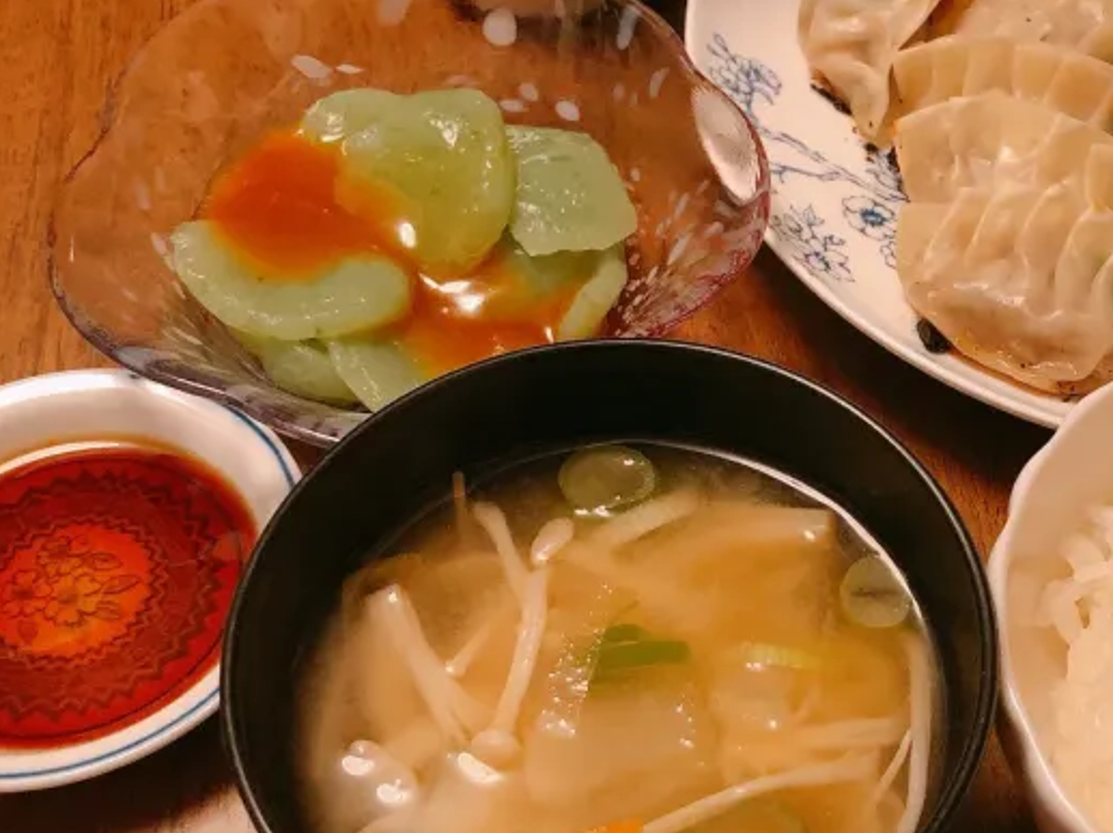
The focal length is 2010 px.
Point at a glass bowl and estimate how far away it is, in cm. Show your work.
Location: (397, 48)
Opposite edges: (61, 196), (720, 93)
Apparent size = sqrt((720 - 61)**2 + (196 - 93)**2) = 667 px
Actual size ~ 13.3 cm
Depth = focal length * actual size / apparent size = 2010 * 13.3 / 667 = 40.1 cm
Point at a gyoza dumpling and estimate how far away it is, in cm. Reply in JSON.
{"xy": [1058, 91], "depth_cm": 44.5}
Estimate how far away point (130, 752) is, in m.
0.329
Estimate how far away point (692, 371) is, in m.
0.331
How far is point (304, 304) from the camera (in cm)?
36.3
